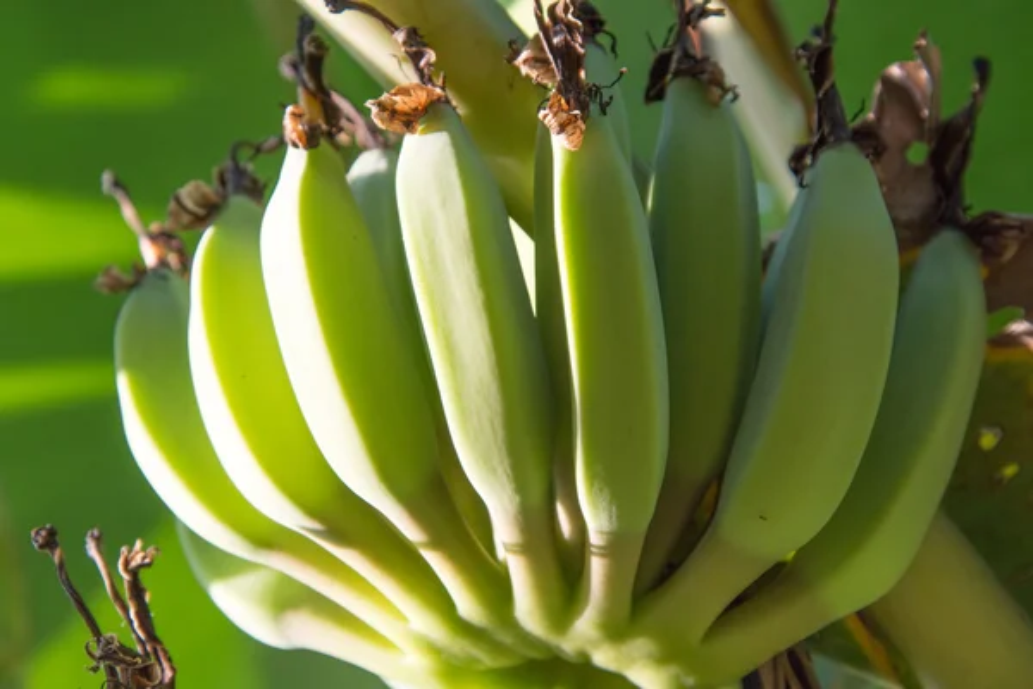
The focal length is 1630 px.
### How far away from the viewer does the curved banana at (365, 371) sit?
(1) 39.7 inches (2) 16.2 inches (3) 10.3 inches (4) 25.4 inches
2

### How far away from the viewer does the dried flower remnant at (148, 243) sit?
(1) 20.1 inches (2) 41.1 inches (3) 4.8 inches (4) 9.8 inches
1

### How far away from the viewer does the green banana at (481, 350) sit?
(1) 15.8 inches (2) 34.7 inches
1

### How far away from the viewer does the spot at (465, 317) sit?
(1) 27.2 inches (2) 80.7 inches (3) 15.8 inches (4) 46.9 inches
3

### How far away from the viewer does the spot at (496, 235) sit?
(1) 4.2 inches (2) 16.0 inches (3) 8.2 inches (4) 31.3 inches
2

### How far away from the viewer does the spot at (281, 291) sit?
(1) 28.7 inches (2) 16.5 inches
2

